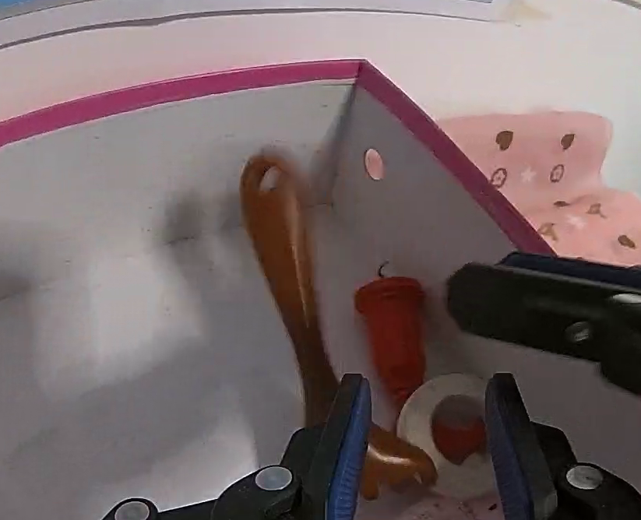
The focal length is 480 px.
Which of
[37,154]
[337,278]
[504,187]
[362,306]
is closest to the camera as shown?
[37,154]

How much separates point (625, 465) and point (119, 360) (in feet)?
0.76

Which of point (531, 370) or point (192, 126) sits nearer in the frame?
point (531, 370)

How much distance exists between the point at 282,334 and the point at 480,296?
6.01 inches

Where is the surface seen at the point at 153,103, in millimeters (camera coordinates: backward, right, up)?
(-201, -79, 69)

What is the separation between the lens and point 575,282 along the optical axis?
9.5cm

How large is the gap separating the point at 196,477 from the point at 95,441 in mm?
52

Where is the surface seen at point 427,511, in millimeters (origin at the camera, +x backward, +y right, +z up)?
(-183, 42, -109)

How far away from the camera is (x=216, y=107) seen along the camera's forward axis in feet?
0.72

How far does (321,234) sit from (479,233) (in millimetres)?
119

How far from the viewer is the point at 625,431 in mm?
144

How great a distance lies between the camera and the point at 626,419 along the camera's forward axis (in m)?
0.14

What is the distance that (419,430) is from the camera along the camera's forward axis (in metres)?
0.19

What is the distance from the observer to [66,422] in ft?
0.65

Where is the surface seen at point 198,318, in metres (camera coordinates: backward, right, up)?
(-0.245, -0.065, -0.030)

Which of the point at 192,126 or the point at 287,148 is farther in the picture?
the point at 287,148

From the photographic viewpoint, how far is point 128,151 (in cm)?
21.2

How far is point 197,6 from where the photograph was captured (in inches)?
8.21

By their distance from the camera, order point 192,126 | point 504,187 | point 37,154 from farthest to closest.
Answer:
point 504,187, point 192,126, point 37,154

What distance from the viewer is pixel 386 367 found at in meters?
0.23

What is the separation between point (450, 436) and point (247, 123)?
180 mm

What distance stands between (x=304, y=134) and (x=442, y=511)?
0.661ft

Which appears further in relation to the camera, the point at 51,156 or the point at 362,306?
the point at 362,306
